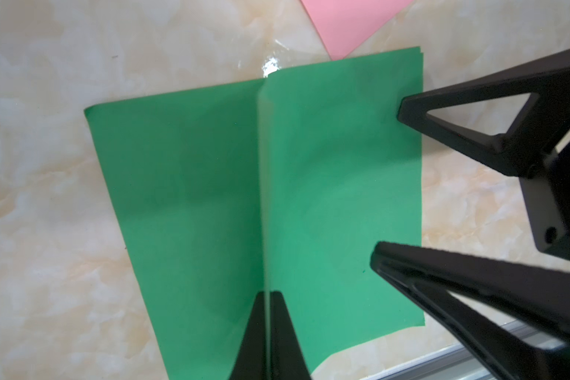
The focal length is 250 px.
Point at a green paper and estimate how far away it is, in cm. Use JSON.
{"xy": [304, 130], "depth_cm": 14.4}
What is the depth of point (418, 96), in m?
0.140
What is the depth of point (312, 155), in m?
0.148
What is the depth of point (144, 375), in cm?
16.0
